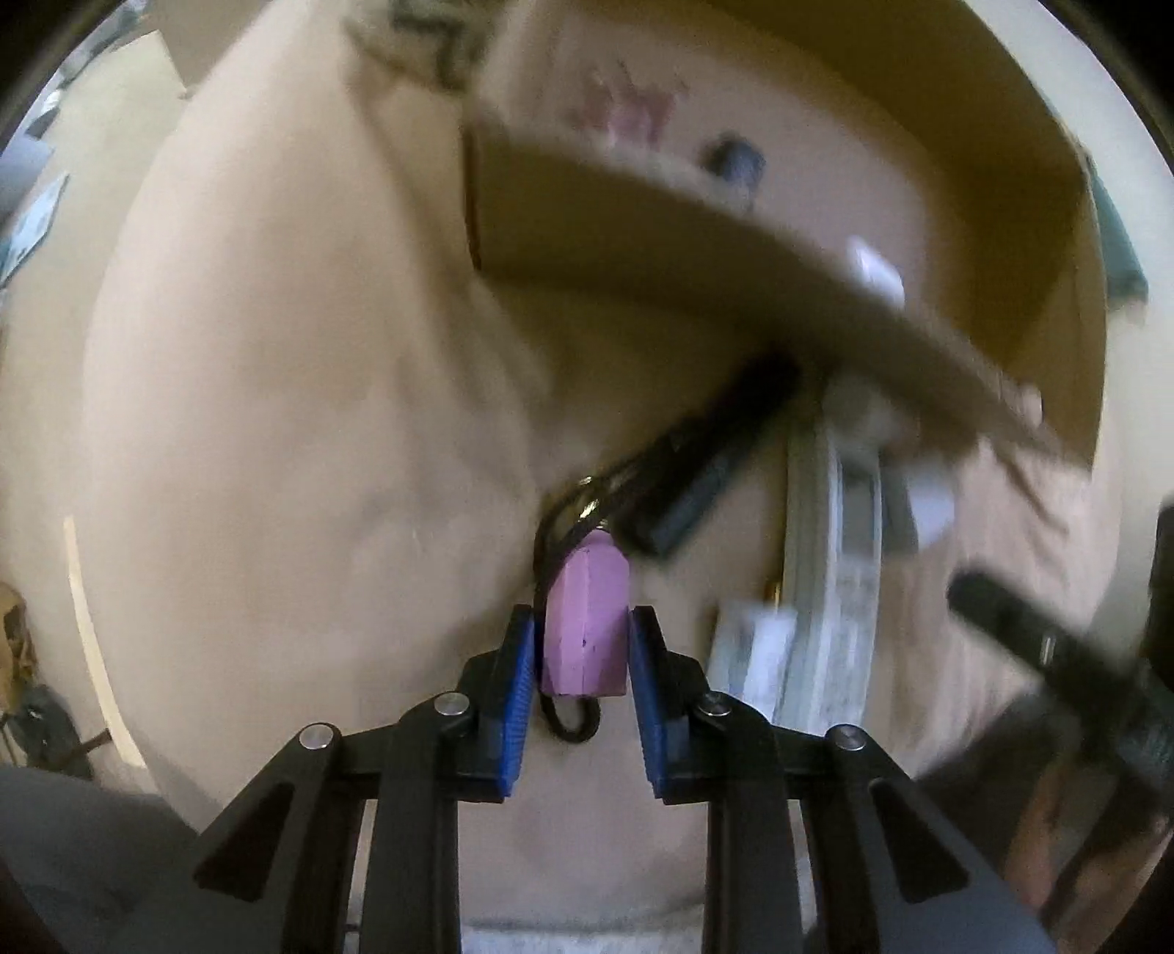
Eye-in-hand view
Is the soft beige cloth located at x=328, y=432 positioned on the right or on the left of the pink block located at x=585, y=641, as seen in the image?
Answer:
left
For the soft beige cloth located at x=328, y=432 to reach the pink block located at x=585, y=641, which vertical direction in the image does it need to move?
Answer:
down
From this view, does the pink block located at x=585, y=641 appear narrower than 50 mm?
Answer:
yes
